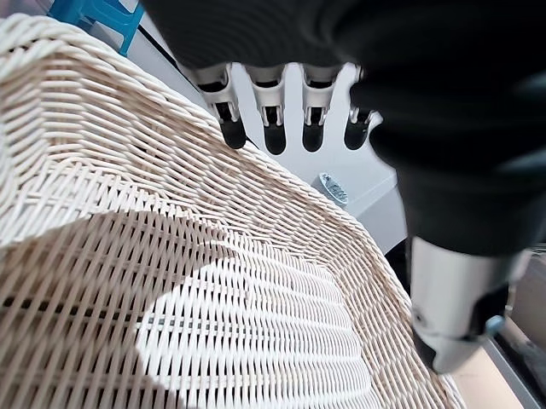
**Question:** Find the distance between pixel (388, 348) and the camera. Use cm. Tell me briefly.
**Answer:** Roughly 25.3 cm from the viewpoint.

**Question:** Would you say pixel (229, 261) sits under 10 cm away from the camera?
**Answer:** No.

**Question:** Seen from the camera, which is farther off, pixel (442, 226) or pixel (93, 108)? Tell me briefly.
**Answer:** That would be pixel (93, 108).

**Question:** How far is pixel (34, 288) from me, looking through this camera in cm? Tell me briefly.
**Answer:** Around 11.0 cm.

